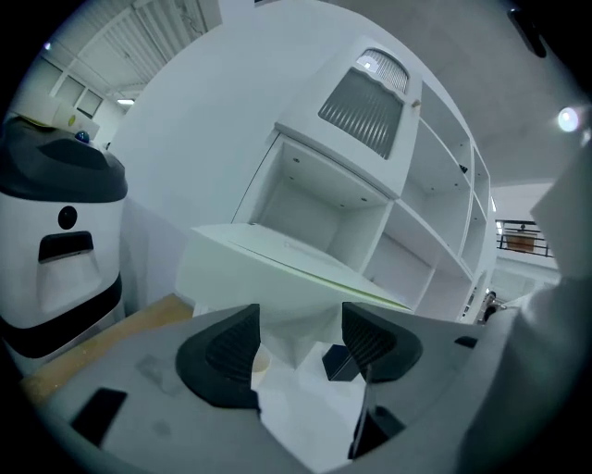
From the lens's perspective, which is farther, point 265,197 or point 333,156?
point 265,197

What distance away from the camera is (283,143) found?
240 mm

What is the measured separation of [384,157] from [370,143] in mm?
44

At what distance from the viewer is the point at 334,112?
22.9 centimetres

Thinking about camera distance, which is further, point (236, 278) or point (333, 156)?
point (333, 156)

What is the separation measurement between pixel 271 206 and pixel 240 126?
1.149ft

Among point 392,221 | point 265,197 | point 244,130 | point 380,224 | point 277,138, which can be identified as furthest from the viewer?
point 244,130

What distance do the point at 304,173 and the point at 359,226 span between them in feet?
0.65

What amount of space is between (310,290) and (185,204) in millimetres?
575

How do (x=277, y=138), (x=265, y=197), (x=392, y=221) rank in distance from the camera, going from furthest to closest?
(x=392, y=221), (x=265, y=197), (x=277, y=138)

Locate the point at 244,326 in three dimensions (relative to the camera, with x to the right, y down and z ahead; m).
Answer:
(-0.029, 0.048, 0.065)

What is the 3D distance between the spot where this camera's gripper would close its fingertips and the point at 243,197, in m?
0.20

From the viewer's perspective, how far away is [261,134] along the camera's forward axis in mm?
445

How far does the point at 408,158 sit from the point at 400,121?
108 mm

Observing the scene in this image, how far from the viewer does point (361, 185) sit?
264mm

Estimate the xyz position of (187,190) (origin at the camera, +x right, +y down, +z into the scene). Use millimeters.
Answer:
(-418, -175, 432)

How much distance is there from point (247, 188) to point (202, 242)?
178mm

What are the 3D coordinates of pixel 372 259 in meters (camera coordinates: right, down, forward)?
(0.316, 0.099, 0.551)

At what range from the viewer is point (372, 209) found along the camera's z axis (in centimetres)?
32.0

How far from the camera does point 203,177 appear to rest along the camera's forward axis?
1.430 feet

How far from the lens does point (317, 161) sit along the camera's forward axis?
0.842 feet

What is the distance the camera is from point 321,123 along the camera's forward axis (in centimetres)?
22.4

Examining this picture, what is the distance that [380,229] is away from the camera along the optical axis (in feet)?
0.90

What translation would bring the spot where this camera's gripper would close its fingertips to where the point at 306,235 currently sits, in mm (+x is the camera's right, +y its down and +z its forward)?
(22, -56, 377)

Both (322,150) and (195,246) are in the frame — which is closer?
(195,246)

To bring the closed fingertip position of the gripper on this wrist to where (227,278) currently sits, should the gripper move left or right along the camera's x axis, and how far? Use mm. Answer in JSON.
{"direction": "left", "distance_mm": 55}

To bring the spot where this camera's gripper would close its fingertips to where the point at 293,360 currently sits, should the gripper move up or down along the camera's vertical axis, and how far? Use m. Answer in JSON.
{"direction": "down", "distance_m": 0.288}
